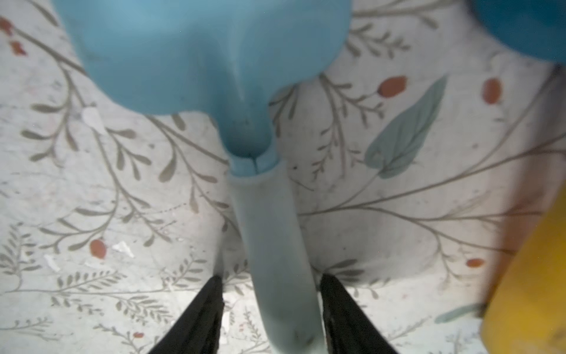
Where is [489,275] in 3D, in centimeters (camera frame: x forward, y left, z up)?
(9.4, -10.2, -4.5)

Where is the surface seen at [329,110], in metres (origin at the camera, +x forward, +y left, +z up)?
(0.067, -0.019, 0.020)

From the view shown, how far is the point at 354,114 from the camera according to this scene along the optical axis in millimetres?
67

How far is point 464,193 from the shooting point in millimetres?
77

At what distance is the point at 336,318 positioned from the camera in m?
0.079

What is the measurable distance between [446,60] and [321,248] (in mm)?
76

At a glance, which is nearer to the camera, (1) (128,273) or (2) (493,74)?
(2) (493,74)

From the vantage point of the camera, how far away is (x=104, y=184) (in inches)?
3.03

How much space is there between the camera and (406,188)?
77 millimetres

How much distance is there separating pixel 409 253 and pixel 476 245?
0.092ft

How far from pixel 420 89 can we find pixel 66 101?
116 millimetres

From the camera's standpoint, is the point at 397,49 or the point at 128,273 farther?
the point at 128,273

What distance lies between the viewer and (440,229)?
0.276 feet

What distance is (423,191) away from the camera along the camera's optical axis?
0.077 metres

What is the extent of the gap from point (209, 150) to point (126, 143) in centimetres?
2.9

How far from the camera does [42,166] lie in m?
0.074

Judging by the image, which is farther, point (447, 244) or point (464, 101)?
point (447, 244)
